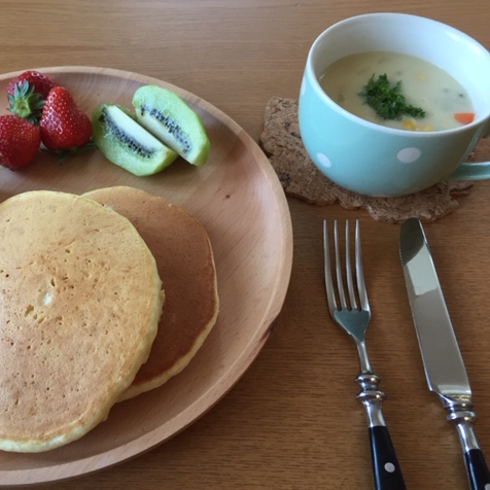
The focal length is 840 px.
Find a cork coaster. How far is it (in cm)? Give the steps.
Pixel: (331, 194)
Edges: (259, 142), (453, 210)
Span in pixels = sqrt((453 - 259)^2 + (210 - 142)^2) = 206 px
Actual span: about 11.4 cm
Distance from the camera = focal length * actual span / span in pixels = 840 * 11.4 / 206 = 46.5 cm
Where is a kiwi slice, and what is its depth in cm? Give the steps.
Pixel: (129, 141)
Edges: (92, 113), (163, 169)
Span in pixels = sqrt((163 - 92)^2 + (169 - 113)^2) = 90 px
Actual span: about 5.2 cm
Distance from the camera = focal length * actual span / span in pixels = 840 * 5.2 / 90 = 48.5 cm
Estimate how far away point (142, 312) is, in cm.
39.2
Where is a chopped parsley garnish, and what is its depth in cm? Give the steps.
Pixel: (388, 99)
Edges: (365, 84), (423, 116)
Span in pixels = sqrt((423 - 365)^2 + (116 - 84)^2) = 66 px
Actual span: about 3.5 cm
Distance from the camera = focal length * actual span / span in pixels = 840 * 3.5 / 66 = 44.5 cm
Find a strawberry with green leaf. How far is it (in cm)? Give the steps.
Pixel: (64, 123)
Edges: (55, 86), (70, 149)
Span in pixels = sqrt((70 - 55)^2 + (149 - 86)^2) = 65 px
Actual span: about 3.7 cm
Distance from the camera = focal length * actual span / span in pixels = 840 * 3.7 / 65 = 47.8 cm
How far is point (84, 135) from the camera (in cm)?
48.5
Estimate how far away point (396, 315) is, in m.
0.421
